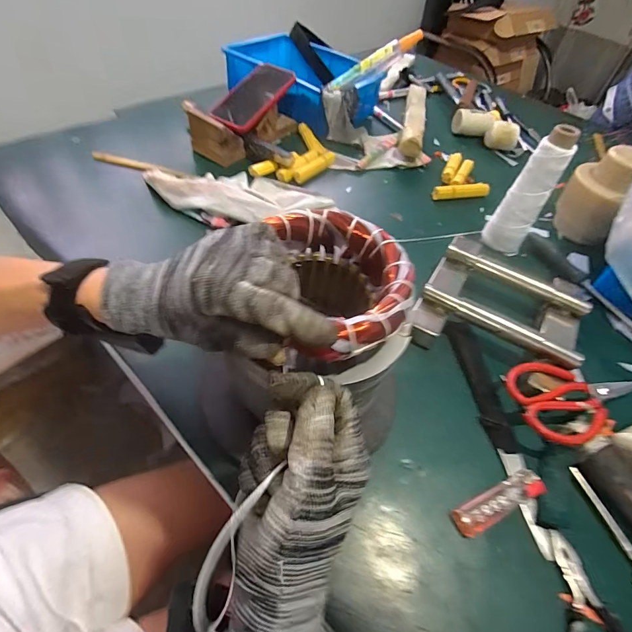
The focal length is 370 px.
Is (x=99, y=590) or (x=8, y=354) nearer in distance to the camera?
(x=99, y=590)

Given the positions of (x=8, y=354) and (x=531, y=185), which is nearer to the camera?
(x=531, y=185)

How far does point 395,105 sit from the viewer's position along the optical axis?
89.7cm

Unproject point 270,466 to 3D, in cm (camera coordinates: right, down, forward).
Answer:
(-2.6, 8.6, 21.3)

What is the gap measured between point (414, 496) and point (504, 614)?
0.099 m

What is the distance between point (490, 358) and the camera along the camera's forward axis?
1.478 ft

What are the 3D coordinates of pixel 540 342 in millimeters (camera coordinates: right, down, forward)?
(245, 29, 416)

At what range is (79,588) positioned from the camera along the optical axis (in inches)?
15.05

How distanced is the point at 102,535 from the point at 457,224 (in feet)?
2.120

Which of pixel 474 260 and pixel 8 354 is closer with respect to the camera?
pixel 474 260

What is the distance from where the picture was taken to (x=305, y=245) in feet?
1.045

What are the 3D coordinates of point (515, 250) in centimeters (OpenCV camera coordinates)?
(30.3, -9.9, 57.9)

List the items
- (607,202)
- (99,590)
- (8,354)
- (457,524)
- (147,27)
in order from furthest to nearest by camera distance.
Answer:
1. (147,27)
2. (8,354)
3. (607,202)
4. (99,590)
5. (457,524)

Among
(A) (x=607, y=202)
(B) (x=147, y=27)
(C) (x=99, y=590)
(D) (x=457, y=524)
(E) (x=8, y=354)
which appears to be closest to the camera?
(D) (x=457, y=524)

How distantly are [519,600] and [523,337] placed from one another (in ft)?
0.804

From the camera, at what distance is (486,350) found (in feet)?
1.506

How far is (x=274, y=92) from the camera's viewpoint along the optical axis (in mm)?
643

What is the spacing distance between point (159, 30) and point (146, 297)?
173.0 centimetres

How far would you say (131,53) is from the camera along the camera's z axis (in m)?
1.469

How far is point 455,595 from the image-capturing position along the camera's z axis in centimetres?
29.1

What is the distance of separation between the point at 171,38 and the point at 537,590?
1.934 meters

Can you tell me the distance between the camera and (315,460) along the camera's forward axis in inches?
7.30

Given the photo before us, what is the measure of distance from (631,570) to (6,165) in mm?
920
